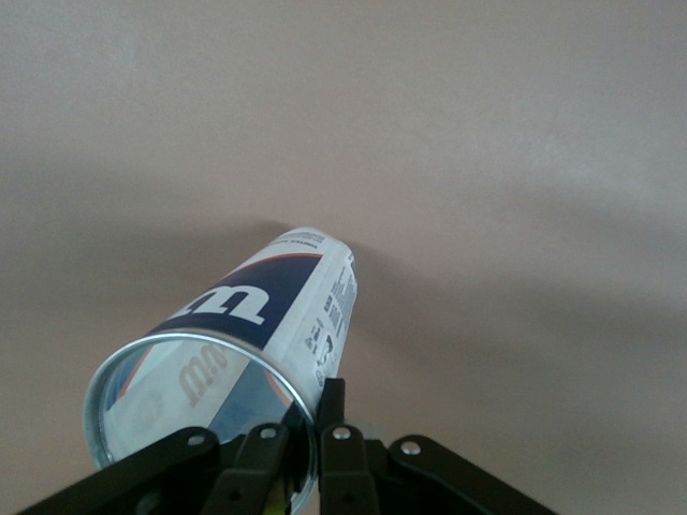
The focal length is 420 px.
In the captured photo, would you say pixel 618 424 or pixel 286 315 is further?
pixel 618 424

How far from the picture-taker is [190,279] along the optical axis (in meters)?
0.374

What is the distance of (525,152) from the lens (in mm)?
365

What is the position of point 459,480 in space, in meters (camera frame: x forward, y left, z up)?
(0.098, -0.027, -0.052)

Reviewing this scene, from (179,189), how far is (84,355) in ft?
0.600

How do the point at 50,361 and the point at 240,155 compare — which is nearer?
the point at 240,155

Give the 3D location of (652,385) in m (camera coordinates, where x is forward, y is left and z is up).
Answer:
(0.426, -0.315, -0.128)

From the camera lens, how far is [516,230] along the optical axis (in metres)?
0.381

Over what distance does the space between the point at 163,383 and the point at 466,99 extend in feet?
1.036

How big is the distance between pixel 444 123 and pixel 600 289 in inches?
8.68

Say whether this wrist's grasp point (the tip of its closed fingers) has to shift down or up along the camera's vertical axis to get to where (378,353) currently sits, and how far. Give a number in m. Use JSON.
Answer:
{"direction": "down", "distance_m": 0.026}

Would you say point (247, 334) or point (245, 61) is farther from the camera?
point (245, 61)

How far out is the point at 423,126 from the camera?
13.99 inches

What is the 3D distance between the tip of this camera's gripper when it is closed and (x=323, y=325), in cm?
3.7

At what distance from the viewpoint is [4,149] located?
341 mm

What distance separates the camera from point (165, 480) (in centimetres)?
9.8

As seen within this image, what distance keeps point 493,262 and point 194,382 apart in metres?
0.292

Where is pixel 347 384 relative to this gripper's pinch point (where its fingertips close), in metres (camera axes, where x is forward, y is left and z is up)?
(0.242, -0.011, -0.057)

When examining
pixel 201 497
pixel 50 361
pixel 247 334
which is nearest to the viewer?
pixel 201 497

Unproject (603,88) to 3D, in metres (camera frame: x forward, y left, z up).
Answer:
(0.356, -0.222, 0.150)

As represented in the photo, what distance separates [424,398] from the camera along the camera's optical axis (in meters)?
0.414

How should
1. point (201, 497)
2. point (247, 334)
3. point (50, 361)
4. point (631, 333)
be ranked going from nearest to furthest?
point (201, 497) < point (247, 334) < point (50, 361) < point (631, 333)

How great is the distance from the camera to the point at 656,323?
1.345 feet

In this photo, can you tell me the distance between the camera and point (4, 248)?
35.9 centimetres

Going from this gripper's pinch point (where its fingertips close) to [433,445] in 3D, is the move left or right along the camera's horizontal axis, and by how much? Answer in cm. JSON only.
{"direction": "right", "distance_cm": 3.4}

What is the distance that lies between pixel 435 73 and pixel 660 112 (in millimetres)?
205

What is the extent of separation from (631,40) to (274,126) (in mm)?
310
